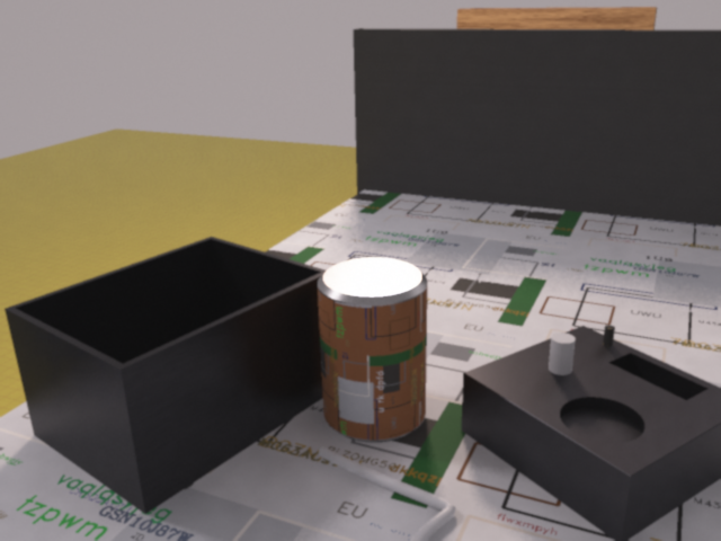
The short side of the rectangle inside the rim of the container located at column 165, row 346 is 5 in.
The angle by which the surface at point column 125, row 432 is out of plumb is 1 degree.
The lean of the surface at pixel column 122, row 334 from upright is 0 degrees.
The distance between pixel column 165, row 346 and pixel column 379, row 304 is 5 in.
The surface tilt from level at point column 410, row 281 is 1 degree.
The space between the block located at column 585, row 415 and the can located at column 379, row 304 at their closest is 1 in.
